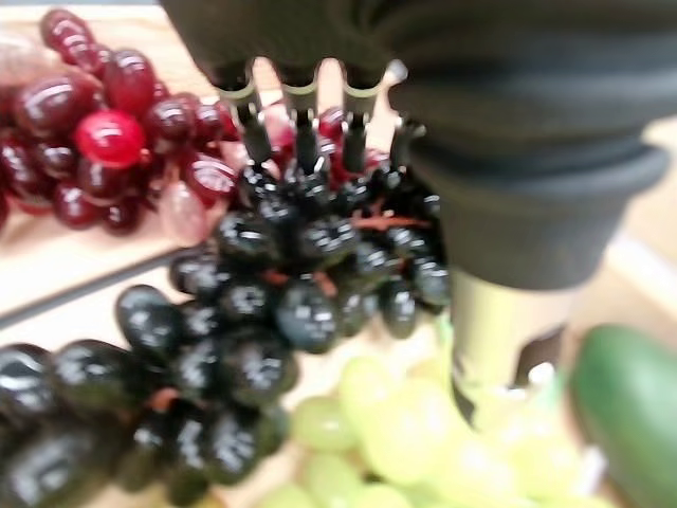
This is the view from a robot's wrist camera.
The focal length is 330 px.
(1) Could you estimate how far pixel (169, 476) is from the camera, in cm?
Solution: about 10.6 cm
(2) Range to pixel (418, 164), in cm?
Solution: about 6.5 cm
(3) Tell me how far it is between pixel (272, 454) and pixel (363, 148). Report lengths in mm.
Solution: about 139 mm
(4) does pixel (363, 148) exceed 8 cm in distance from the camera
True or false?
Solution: true
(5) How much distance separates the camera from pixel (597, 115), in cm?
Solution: about 4.4 cm
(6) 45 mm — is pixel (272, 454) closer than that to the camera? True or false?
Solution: false
